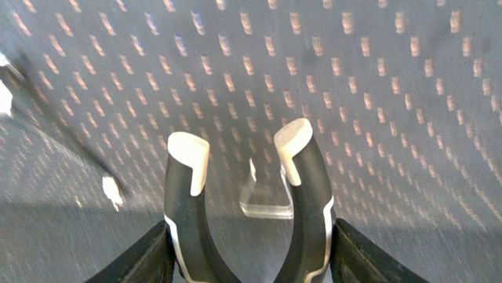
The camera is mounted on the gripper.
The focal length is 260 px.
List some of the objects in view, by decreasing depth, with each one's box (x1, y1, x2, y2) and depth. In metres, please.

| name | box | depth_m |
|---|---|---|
| black handled tool | [274, 119, 336, 282] | 0.088 |
| black handled tool | [165, 132, 240, 283] | 0.086 |

